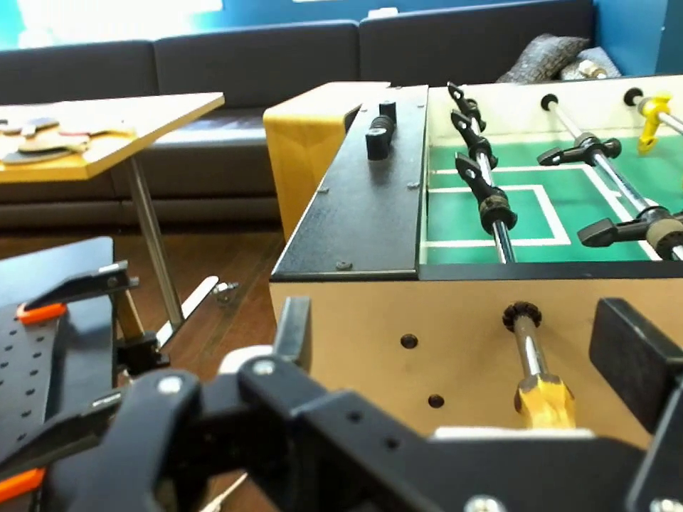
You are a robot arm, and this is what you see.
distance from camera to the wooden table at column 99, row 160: 1187 mm
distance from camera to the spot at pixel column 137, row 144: 1322 mm
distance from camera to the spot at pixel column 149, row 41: 3127 mm
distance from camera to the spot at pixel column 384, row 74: 3095 mm
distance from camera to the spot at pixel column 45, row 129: 1484 mm
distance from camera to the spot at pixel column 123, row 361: 554 mm
